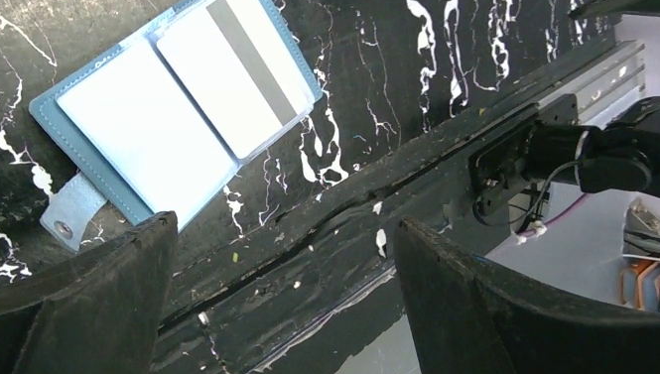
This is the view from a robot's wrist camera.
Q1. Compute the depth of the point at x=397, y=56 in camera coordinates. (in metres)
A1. It's 0.359 metres away.

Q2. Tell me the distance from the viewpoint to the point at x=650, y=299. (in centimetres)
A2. The point at x=650, y=299 sits about 69.5 centimetres away.

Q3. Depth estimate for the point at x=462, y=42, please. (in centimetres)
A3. 40.6 centimetres.

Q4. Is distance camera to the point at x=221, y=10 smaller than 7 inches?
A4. nope

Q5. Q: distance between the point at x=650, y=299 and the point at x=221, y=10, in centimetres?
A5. I get 76.0 centimetres.

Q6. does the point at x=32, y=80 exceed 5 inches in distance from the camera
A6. yep

